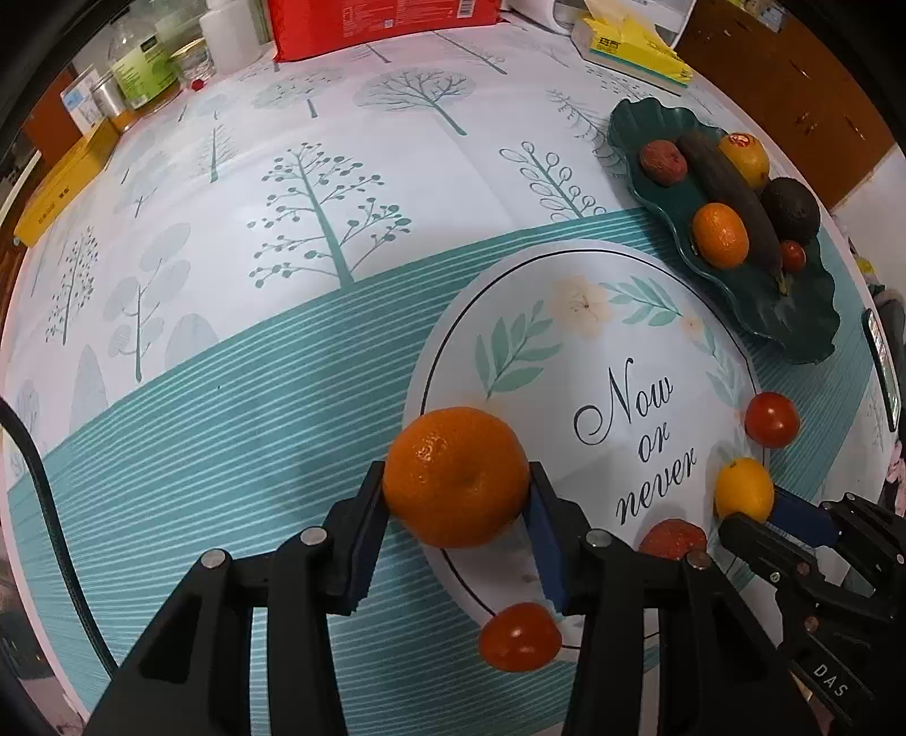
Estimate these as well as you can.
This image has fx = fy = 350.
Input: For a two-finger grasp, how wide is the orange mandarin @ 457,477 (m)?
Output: Around 0.042 m
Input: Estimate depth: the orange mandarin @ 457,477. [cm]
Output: Around 9.1 cm
